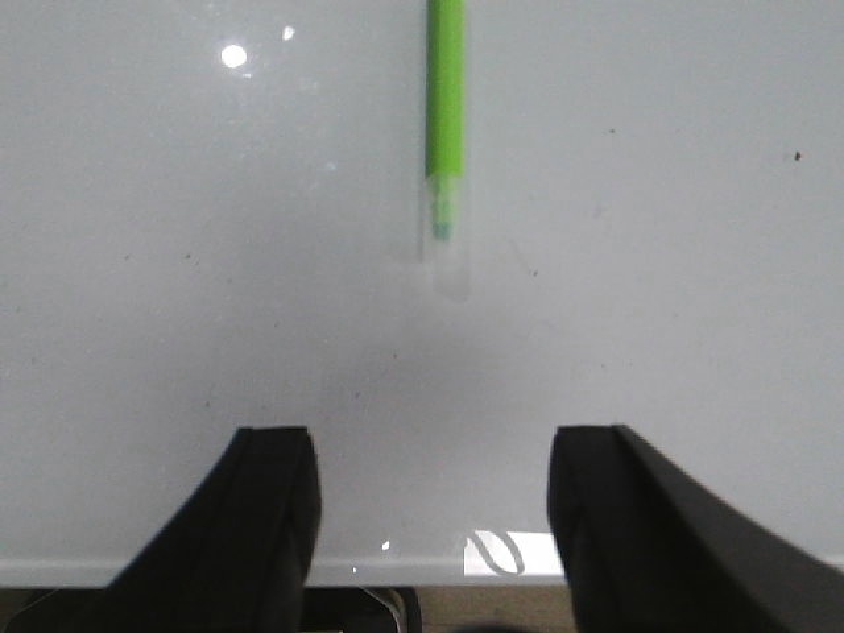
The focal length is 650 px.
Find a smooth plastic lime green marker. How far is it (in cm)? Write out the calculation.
Pixel: (443, 118)
Edges: (426, 121), (462, 121)
Size in the image = 462 − 426 = 36 px
Actual size ≈ 1.6 cm
Depth = focal length × actual size / size in the image = 650 × 1.6 / 36 = 28.9 cm
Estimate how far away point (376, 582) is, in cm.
26.0
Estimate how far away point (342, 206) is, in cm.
28.3
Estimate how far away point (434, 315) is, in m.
0.276
